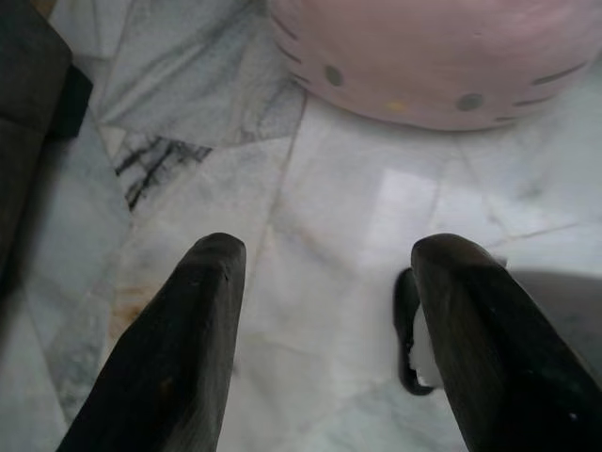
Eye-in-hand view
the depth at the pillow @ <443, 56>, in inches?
16.7
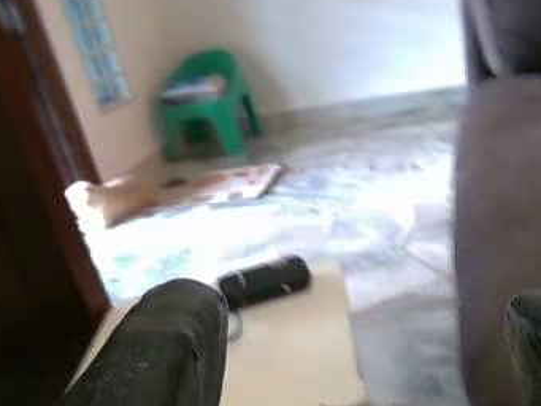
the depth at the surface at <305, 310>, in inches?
30.6
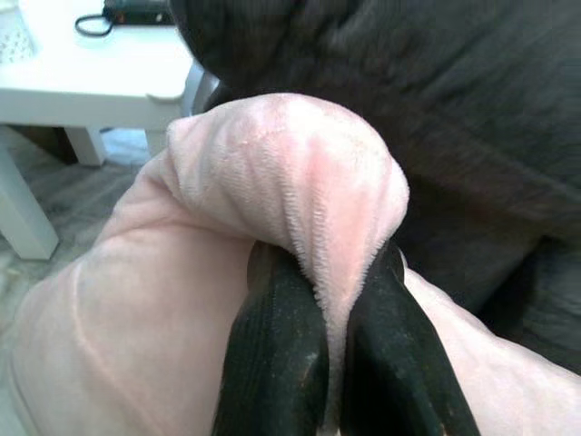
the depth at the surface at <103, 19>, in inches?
22.7
